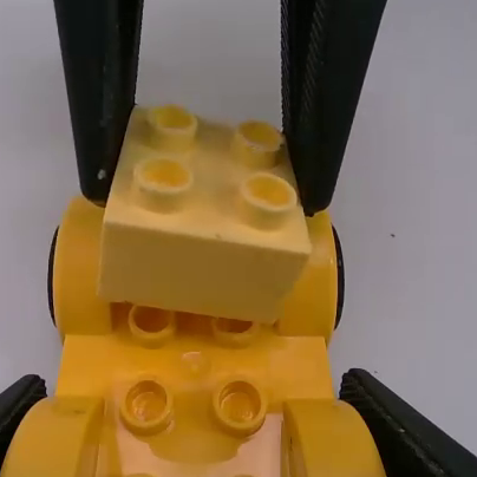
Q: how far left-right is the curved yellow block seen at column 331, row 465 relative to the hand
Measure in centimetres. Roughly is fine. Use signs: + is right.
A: 2
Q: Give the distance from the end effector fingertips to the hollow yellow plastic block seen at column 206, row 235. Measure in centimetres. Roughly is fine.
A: 4
